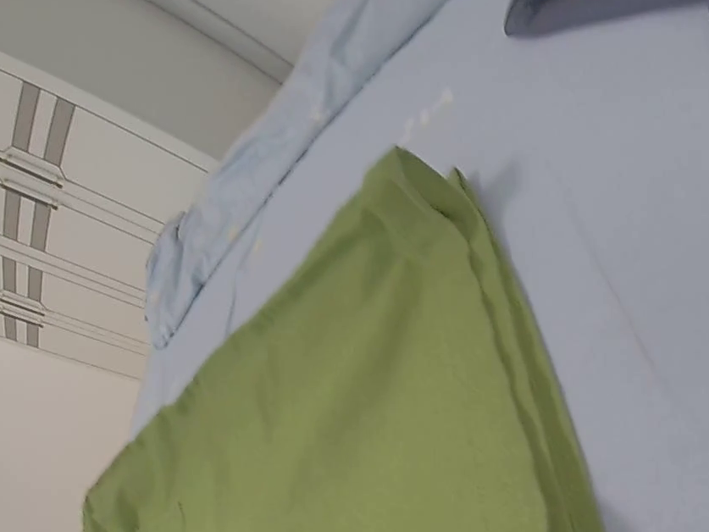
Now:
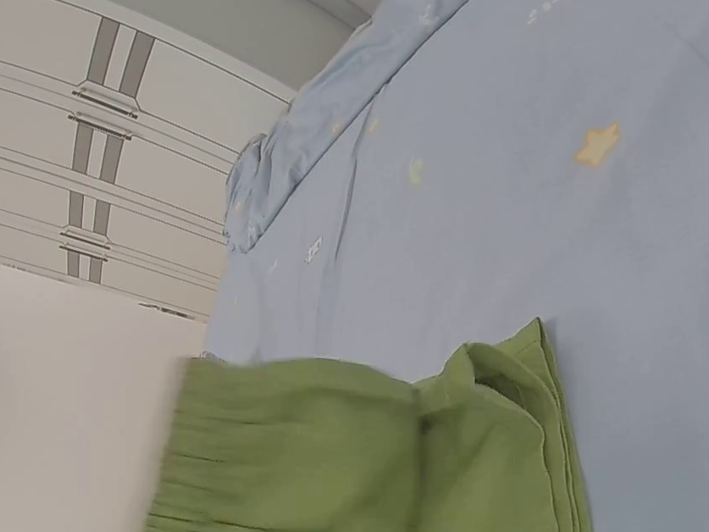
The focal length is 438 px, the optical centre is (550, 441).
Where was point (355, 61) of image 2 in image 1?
[251, 153]
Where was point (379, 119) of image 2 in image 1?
[262, 237]
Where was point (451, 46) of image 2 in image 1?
[332, 154]
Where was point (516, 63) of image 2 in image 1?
hidden
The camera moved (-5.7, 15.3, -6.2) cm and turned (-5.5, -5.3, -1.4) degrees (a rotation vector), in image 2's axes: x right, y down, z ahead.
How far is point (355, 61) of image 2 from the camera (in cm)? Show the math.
Same point in image 1: (251, 153)
Lens distortion: too large to triangulate
Depth by eye ≈ 54.1 cm
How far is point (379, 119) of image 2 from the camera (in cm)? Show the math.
Same point in image 1: (262, 237)
Lens distortion: too large to triangulate
Depth by eye ≈ 49.1 cm
